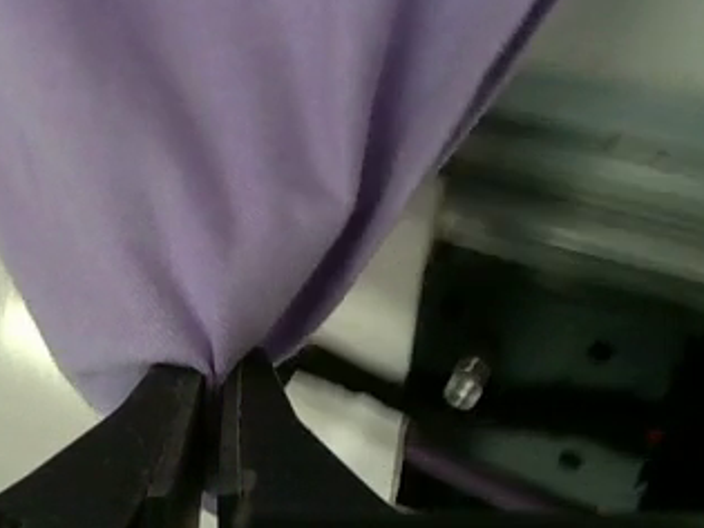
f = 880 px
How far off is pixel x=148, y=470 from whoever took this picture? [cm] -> 8.7
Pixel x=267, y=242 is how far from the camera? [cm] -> 15.4
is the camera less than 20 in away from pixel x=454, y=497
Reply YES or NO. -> YES
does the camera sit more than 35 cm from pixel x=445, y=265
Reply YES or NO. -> NO
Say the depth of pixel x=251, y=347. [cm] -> 13.4
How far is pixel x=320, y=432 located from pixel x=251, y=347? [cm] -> 17.7
